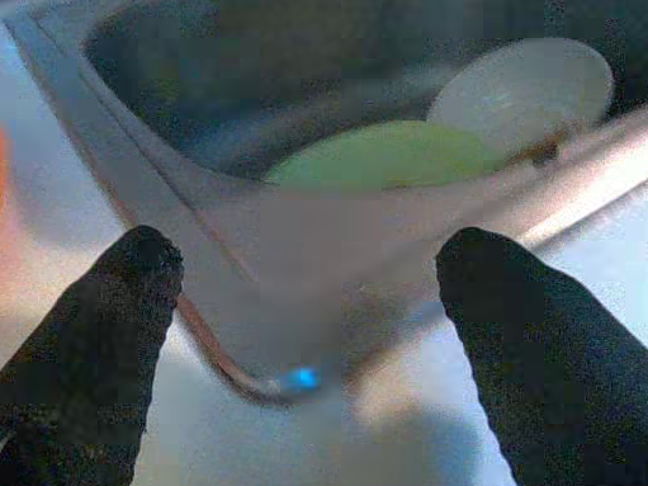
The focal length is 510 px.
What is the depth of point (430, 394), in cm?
12.8
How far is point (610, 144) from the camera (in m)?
0.19
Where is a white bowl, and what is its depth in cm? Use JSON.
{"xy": [526, 94], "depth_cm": 50.2}
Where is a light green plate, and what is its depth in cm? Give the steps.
Location: (387, 156)
Edge pixels: (273, 168), (482, 145)
Apparent size = √((482 − 273)² + (168 − 145)²) = 210 px
Physical size ≈ 20.4 cm
Depth = focal length × physical size / apparent size = 510 × 20.4 / 210 = 49.5 cm
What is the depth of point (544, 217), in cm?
16.4
